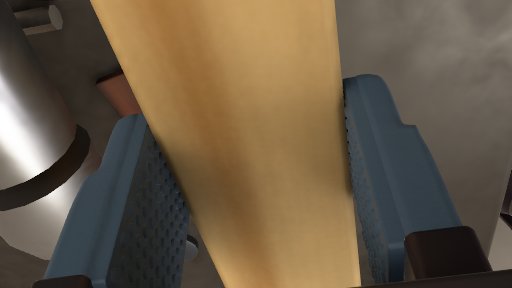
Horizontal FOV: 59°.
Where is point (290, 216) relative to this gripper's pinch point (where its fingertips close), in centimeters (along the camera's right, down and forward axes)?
(1.0, 2.1, 0.7)

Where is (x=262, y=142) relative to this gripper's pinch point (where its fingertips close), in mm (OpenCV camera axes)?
(1, -1, -13)

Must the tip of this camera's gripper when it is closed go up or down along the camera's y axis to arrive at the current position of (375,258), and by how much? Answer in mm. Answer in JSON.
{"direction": "down", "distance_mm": 24}

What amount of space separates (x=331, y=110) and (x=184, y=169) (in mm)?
43

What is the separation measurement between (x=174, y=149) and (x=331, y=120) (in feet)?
0.136

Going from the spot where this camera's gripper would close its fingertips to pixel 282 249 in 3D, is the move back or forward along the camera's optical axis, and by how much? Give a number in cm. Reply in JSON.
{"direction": "forward", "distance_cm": 1.9}

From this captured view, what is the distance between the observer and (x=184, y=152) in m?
0.120

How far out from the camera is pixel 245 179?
0.127 metres

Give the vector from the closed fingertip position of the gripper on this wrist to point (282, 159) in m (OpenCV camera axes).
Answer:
(0.007, 0.003, -0.009)

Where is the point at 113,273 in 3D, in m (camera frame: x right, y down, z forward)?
(-0.027, 0.025, 0.086)

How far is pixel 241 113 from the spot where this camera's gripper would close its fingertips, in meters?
0.022

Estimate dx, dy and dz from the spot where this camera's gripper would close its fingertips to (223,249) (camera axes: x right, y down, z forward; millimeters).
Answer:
(-11, 34, 18)

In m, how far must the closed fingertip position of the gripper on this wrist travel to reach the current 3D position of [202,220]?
0.030

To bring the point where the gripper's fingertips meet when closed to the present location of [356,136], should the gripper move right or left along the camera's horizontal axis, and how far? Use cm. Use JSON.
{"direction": "right", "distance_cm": 2.2}

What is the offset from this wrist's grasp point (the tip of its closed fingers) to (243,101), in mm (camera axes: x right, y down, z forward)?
(-4, -11, -22)

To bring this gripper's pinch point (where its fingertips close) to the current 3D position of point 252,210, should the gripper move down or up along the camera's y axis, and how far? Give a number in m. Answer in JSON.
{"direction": "down", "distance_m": 0.019}

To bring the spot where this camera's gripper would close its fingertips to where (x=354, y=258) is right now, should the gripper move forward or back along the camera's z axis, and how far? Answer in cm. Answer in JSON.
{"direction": "forward", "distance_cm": 2.3}

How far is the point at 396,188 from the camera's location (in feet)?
0.277

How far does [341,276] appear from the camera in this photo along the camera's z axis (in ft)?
0.529

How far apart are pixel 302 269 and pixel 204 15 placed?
9.9 cm
